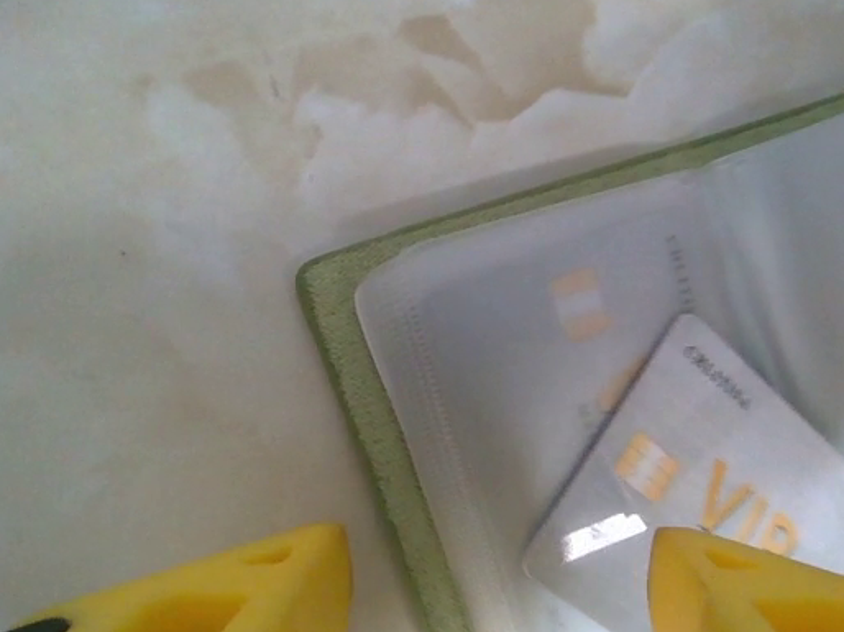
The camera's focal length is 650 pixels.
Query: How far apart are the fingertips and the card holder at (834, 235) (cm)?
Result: 10.1 centimetres
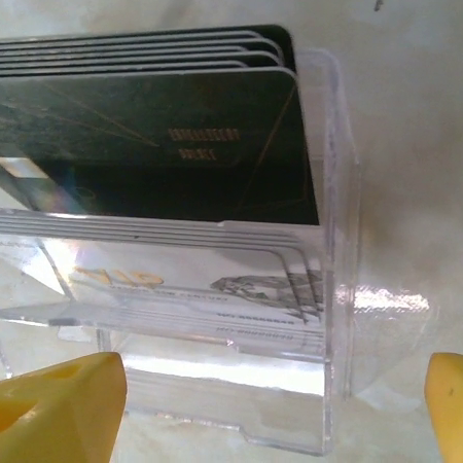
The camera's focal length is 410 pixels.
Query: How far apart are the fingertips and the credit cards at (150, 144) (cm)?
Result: 5.8 centimetres
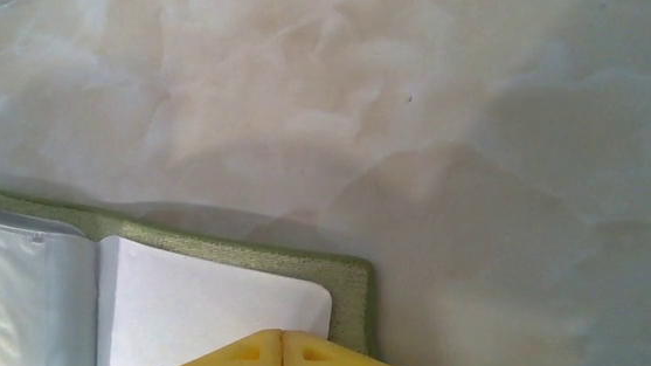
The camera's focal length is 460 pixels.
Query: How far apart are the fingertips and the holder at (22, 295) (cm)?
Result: 7.6 centimetres
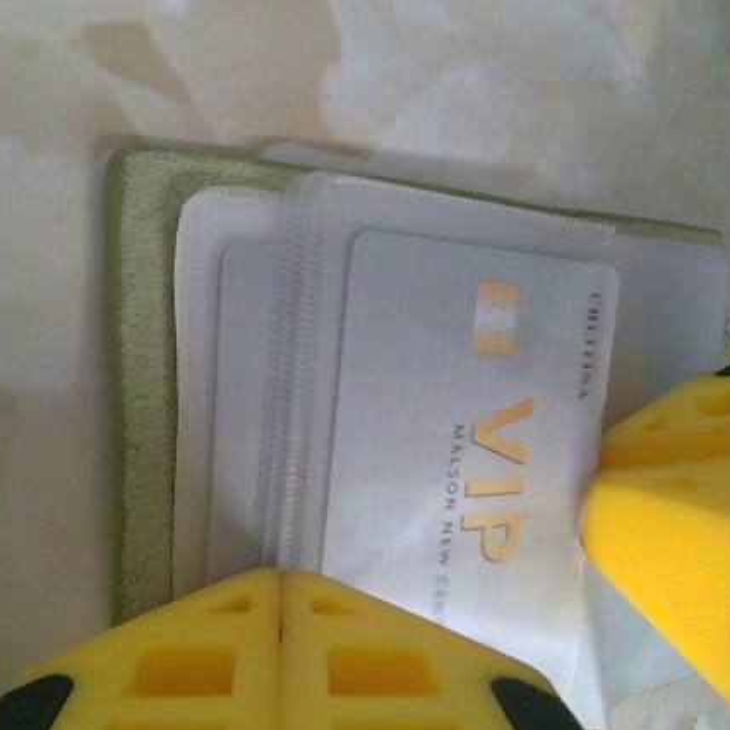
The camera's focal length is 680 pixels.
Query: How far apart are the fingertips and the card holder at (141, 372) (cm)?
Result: 3.8 centimetres
